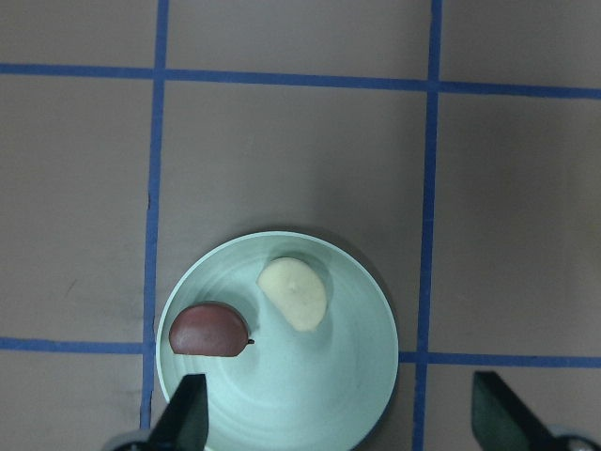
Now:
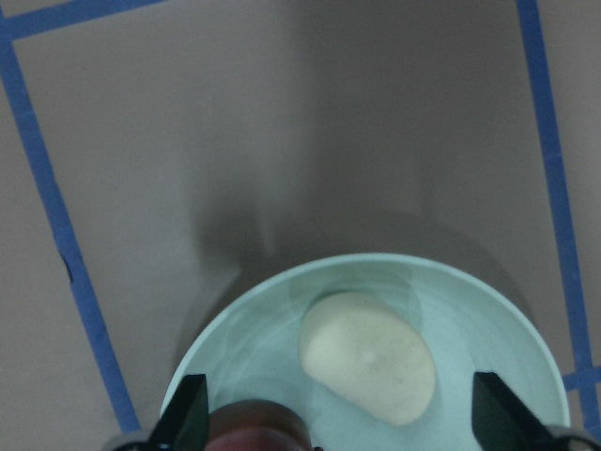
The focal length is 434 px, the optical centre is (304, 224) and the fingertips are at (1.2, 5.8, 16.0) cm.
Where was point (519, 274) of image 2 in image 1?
[393, 282]
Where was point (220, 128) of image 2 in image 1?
[254, 152]
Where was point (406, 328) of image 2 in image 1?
[318, 279]
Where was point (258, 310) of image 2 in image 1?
[243, 252]
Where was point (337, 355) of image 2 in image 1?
[276, 279]
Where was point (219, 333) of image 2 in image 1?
[217, 256]
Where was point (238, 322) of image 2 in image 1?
[230, 255]
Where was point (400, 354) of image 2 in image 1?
[309, 289]
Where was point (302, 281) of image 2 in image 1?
[272, 241]
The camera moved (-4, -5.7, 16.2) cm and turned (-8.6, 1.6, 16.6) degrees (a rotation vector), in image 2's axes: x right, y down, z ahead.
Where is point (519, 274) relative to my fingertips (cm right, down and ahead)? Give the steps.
In image 1: (393, 282)
Lens distortion: small
With the camera's turn undone = (393, 282) rotated by (8.6, -1.6, -16.6) degrees = (384, 192)
Parallax in x = 384 − 519 = -135 px
Pixels from centre = 384 − 304 = 80 px
Depth = (focal length × move right − pixels from centre × move ahead) / parallax = (434 × (-4) − 80 × 16.2) / (-135) = (-1736 − 1296) / (-135) = -3032 / (-135) = 22.5 cm
Right of the camera = (x − centre x) × depth / focal length = (519 − 304) × 22.5 / 434 = 11.1 cm
Down from the camera = (y − centre y) × depth / focal length = (274 − 224) × 22.5 / 434 = 2.6 cm
Offset = (right, down, depth) − fingertips = (11.1, 2.6, 22.5) − (1.2, 5.8, 16.0) = (9.9, -3.2, 6.5) cm
Would the fingertips close on that exact spot? no
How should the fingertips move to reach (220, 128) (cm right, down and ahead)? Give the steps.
In image 1: (254, 152)
Lens distortion: small
With the camera's turn undone = (254, 152) rotated by (8.6, -1.6, -16.6) degrees = (211, 103)
Parallax in y = 103 − 128 = -25 px
Pixels from centre = 103 − 224 = -121 px
Depth = (focal length × move down − pixels from centre × move ahead) / parallax = (434 × (-5.7) − (-121) × 16.2) / (-25) = (-2473.8 − (-1960.2)) / (-25) = -513.6 / (-25) = 20.5 cm
Right of the camera = (x − centre x) × depth / focal length = (220 − 304) × 20.5 / 434 = -4.0 cm
Down from the camera = (y − centre y) × depth / focal length = (128 − 224) × 20.5 / 434 = -4.5 cm
Offset = (right, down, depth) − fingertips = (-4.0, -4.5, 20.5) − (1.2, 5.8, 16.0) = (-5.2, -10.3, 4.5) cm
Would the fingertips close on that exact spot? no
